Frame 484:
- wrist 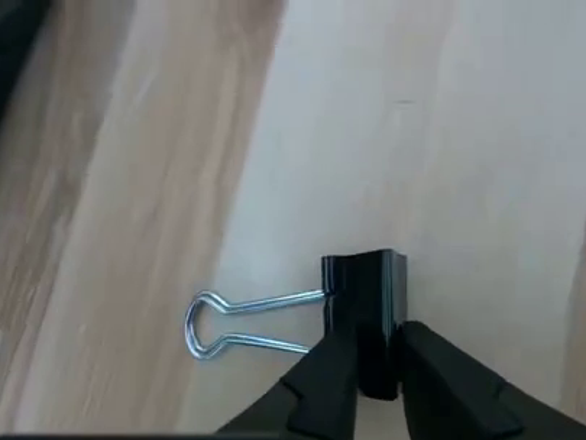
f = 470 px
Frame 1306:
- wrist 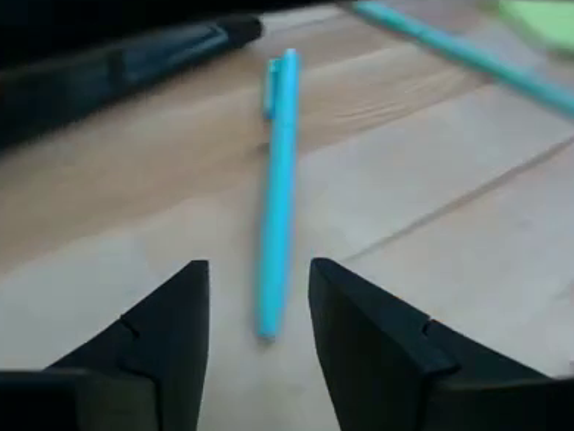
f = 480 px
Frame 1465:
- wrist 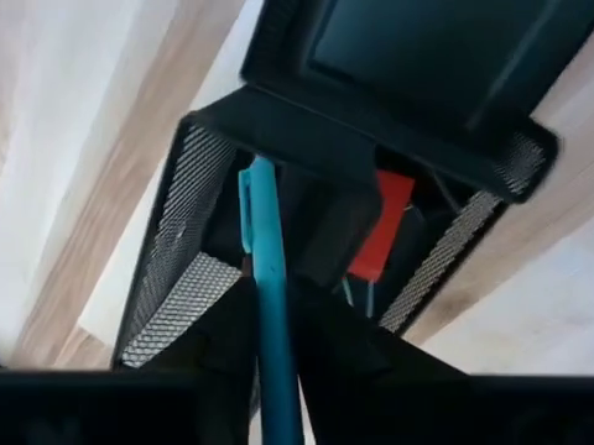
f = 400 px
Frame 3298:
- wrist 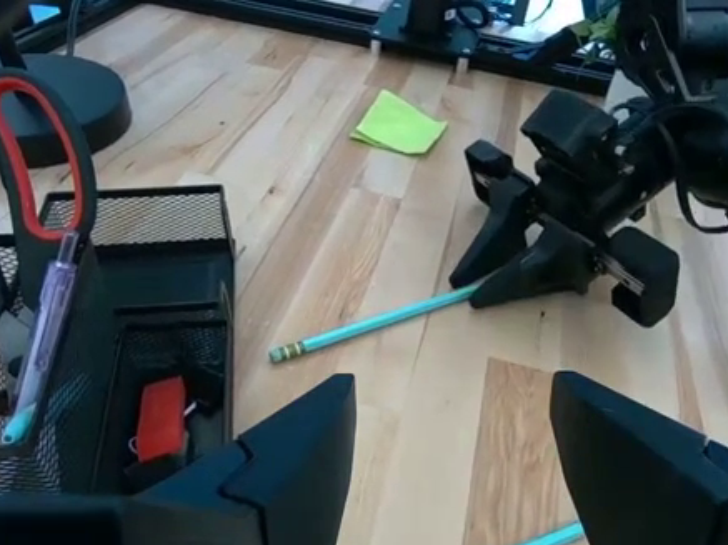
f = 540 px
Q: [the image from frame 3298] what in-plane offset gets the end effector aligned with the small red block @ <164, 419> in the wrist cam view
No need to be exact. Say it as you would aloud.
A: Left: five inches, then down: three inches.
